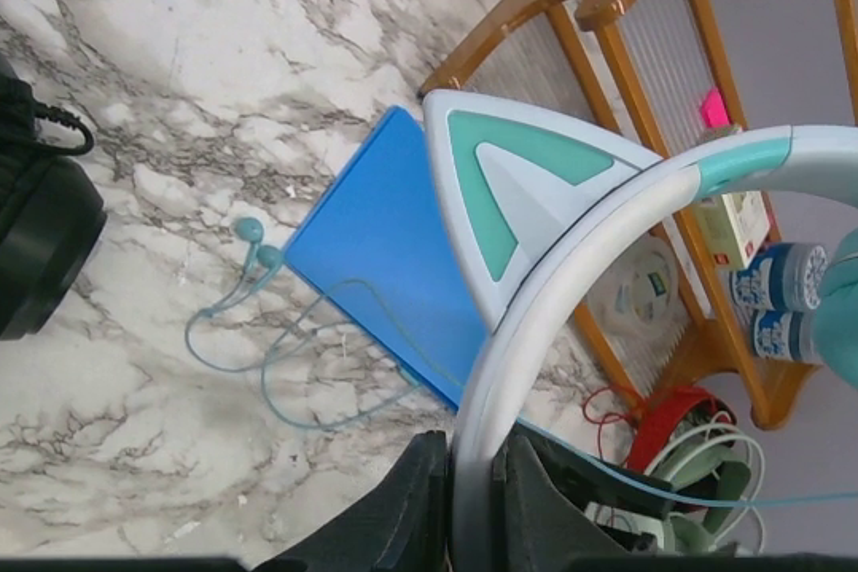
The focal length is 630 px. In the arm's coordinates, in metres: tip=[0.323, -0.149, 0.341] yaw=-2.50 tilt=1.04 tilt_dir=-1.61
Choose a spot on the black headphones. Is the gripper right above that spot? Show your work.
Black headphones: at (46, 217)
Going straight down, the gripper lands at: (96, 347)
Offset right in the image ≈ -0.036 m
Offset up in the image ≈ 0.067 m
Image right, in the arm's axes = (cos(yaw), sin(yaw)) = (cos(-2.50), sin(-2.50)) = (-0.801, -0.598)
Image up, in the arm's axes = (-sin(yaw), cos(yaw)) = (0.598, -0.801)
Move = offset right × image right + offset up × image up = -0.036 × (-0.801, -0.598) + 0.067 × (0.598, -0.801) = (0.069, -0.032) m
New position = tip + move = (0.323, -0.149) + (0.069, -0.032) = (0.392, -0.181) m
Distance to move = √(0.069² + (-0.032)²) = 0.076 m
Lined up (within 0.02 m)? 0.076 ≥ 0.02, so no
